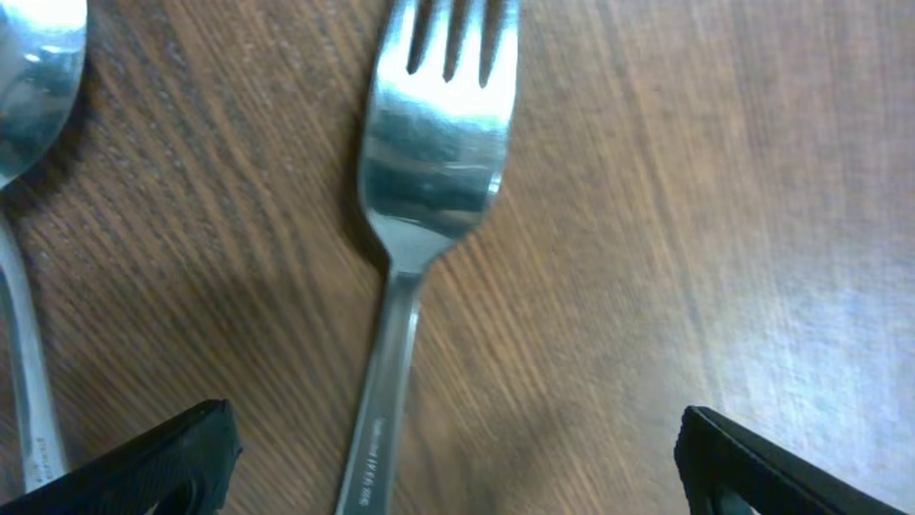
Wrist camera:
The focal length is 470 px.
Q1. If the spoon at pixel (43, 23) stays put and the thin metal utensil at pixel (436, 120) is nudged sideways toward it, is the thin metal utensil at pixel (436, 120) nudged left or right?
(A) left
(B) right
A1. (A)

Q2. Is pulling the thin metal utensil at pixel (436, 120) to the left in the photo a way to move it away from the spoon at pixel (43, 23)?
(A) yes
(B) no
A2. (B)

